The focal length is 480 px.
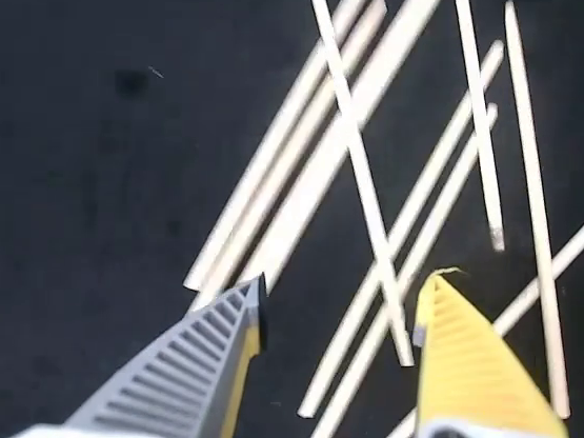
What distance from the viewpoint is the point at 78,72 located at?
234 millimetres

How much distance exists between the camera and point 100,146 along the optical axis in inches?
8.86

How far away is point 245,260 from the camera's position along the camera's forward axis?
0.212 meters

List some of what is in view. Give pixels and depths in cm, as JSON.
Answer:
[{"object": "loose chopsticks", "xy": [375, 210], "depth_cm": 21.5}]

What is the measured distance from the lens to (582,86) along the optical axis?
0.230m

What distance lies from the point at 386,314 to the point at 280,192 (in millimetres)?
71

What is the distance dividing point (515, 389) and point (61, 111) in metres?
0.222

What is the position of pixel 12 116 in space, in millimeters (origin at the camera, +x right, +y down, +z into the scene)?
(-134, -49, 228)

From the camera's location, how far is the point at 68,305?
0.686ft

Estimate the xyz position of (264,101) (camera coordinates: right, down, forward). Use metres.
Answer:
(-0.013, -0.056, 0.229)

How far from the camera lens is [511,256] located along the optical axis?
0.212 metres

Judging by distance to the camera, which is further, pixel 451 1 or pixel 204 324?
pixel 451 1

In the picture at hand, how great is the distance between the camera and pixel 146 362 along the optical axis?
0.097 meters

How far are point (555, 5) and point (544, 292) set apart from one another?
0.144 meters

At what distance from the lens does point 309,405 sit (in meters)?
0.199

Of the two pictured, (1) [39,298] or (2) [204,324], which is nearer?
(2) [204,324]

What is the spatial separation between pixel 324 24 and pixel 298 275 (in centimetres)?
12.5
